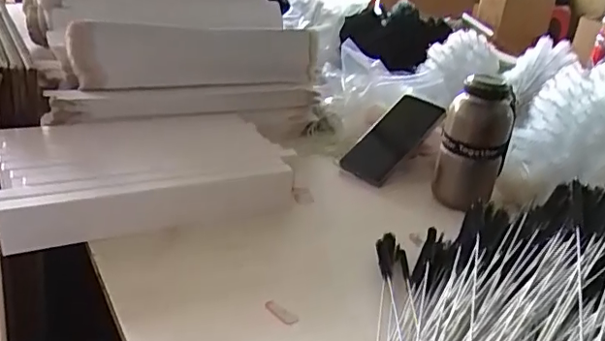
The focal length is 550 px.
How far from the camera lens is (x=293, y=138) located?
0.827m

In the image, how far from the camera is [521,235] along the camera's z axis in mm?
479

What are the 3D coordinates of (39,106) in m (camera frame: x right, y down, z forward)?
(-0.343, -0.084, 0.714)

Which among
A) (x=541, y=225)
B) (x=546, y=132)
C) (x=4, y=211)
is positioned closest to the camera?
(x=541, y=225)

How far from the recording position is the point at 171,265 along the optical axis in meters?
0.558

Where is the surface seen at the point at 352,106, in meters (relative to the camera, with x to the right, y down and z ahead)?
(0.076, -0.098, 0.831)

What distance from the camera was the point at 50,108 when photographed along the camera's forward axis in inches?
28.06

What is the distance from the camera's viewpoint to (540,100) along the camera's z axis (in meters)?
0.706

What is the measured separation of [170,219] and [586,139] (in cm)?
47.9

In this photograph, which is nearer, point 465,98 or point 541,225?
point 541,225

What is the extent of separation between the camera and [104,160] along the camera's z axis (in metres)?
0.696

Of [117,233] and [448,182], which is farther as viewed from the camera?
[448,182]

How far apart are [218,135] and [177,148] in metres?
0.065

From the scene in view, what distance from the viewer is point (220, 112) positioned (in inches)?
29.62

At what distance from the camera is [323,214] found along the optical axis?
678 millimetres

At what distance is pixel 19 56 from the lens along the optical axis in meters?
0.712

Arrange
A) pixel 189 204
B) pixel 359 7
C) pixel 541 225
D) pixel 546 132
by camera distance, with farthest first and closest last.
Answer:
pixel 359 7
pixel 546 132
pixel 189 204
pixel 541 225

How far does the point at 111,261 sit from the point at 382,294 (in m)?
0.267

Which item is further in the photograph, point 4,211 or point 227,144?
point 227,144

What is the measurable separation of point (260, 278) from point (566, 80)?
0.459 metres

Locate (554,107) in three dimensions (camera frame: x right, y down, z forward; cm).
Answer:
(31.3, -7.9, 68.0)

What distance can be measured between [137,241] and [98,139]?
0.652 feet

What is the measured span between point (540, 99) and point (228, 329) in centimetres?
49.4
